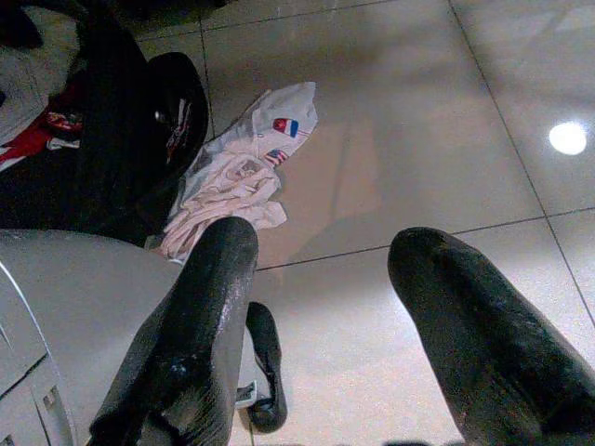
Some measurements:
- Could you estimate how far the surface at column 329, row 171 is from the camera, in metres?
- roughly 0.72 metres
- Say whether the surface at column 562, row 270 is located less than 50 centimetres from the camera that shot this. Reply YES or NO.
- NO
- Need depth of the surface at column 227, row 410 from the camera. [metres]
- roughly 0.07 metres
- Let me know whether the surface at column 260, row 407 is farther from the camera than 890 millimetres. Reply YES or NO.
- NO
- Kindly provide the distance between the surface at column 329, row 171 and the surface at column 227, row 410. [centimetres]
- roughly 67 centimetres
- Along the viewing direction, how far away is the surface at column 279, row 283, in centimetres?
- roughly 66 centimetres
